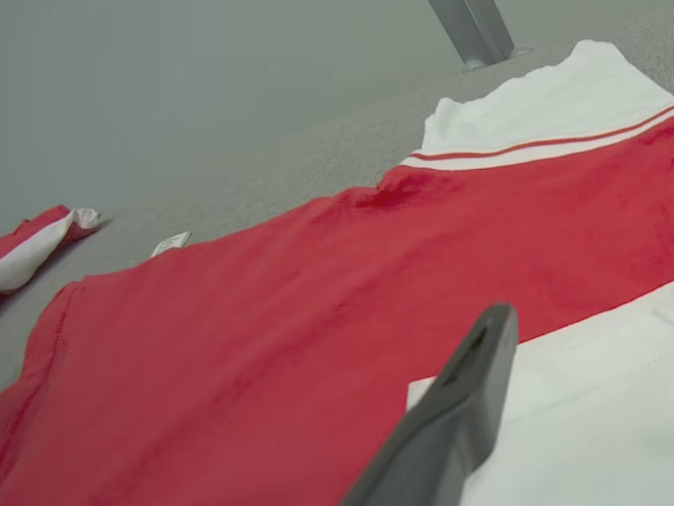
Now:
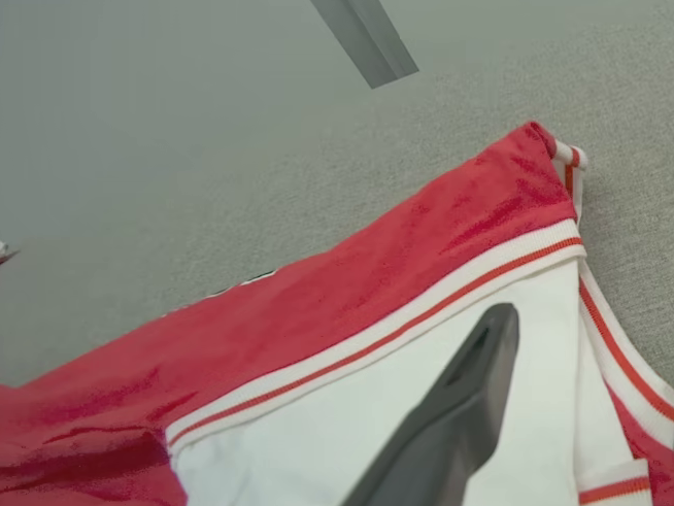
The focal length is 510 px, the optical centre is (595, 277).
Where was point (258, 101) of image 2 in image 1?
[348, 70]
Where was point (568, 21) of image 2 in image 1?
out of view
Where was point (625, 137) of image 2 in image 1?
out of view
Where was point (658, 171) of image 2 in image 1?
out of view
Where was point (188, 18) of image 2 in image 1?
out of view
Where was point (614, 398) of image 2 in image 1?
out of view
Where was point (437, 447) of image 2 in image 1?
on the gripper
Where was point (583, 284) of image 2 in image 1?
out of view
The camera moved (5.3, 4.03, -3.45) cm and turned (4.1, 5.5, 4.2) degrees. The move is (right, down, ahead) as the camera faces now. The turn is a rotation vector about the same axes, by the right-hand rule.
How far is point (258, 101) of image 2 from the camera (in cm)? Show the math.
Match in image 1: (348, 70)
Lens distortion: too large to triangulate
Estimated depth ≈ 69.0 cm
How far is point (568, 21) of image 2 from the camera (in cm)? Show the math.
Match in image 1: out of view, so can't triangulate
Estimated depth ≈ 38.5 cm
